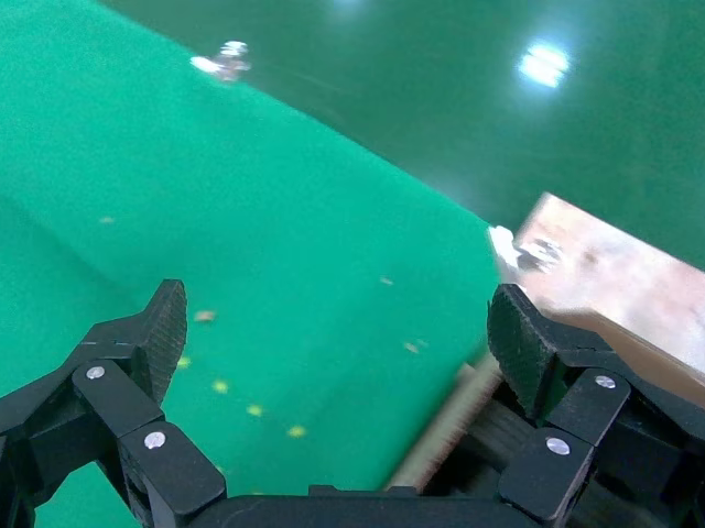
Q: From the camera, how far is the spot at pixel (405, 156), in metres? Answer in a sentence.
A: The range from the camera to the spot at pixel (405, 156) is 0.604 m.
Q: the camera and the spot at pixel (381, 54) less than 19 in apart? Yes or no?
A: no
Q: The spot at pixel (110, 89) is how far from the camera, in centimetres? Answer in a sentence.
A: Along the camera's viewing axis, the spot at pixel (110, 89) is 68.4 cm out.
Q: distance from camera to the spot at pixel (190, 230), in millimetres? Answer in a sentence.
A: The distance from the camera to the spot at pixel (190, 230) is 601 mm.
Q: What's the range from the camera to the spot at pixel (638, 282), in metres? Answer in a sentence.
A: Looking through the camera, the spot at pixel (638, 282) is about 0.528 m away.
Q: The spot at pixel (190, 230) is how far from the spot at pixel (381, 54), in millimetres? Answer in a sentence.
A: The spot at pixel (190, 230) lies at a distance from the spot at pixel (381, 54) of about 347 mm.
